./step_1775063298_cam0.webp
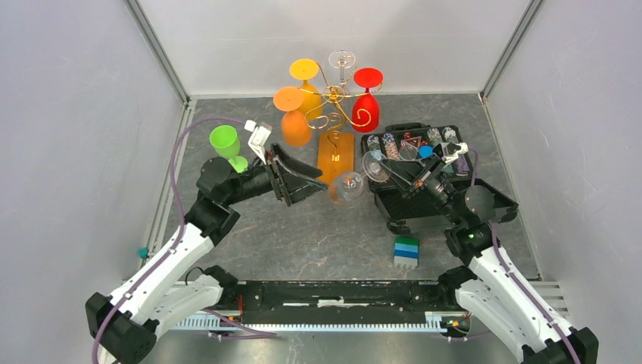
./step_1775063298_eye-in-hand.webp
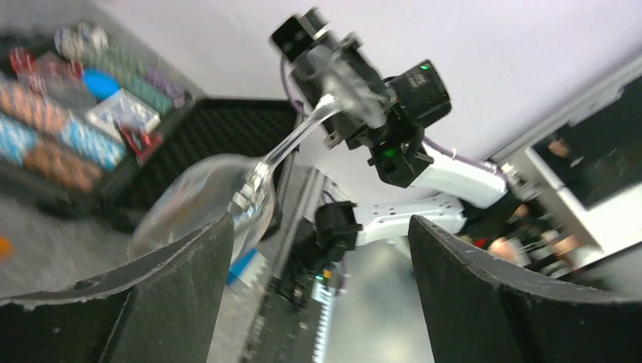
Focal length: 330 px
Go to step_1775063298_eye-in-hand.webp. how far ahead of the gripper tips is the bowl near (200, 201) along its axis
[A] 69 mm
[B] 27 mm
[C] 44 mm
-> C
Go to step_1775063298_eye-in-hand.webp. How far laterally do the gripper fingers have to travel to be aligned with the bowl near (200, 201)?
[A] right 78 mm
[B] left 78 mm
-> B
